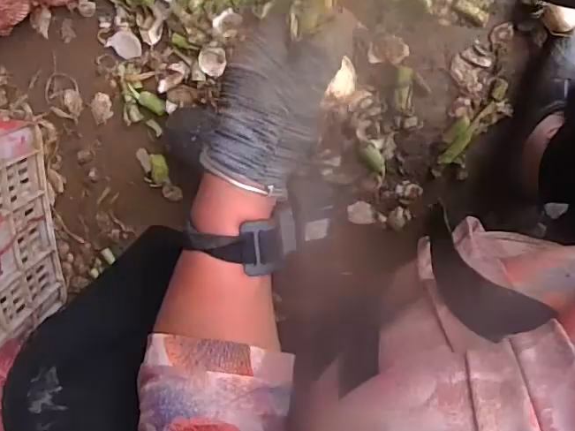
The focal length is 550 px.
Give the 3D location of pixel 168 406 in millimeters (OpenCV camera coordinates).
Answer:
(-76, 119, 317)

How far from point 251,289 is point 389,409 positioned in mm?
137

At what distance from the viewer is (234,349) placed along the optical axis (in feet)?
1.093

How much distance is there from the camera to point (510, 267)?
310mm

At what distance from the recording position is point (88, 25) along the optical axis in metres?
0.698

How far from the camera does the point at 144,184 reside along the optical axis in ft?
2.489

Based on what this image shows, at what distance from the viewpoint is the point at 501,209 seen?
2.073 feet

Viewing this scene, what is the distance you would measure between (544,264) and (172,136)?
0.509 m

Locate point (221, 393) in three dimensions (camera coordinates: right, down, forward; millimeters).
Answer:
(-43, 109, 319)

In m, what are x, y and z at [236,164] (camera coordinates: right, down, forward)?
(-0.032, -0.031, 0.338)

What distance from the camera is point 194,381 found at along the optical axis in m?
0.319

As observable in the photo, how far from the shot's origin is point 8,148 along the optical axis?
71.0 centimetres

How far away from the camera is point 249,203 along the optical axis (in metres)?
0.345

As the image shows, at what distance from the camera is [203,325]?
0.328 m
